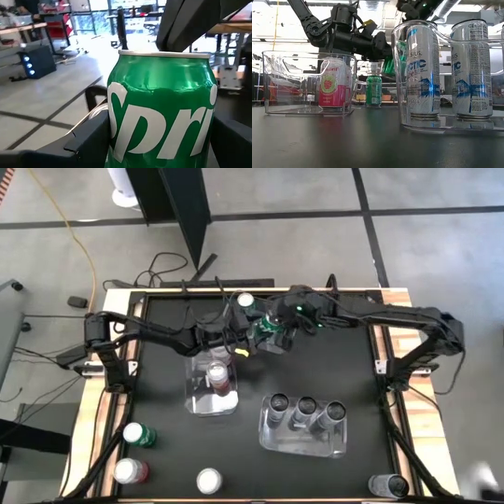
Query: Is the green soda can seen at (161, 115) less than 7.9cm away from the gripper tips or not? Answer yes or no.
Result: Yes.
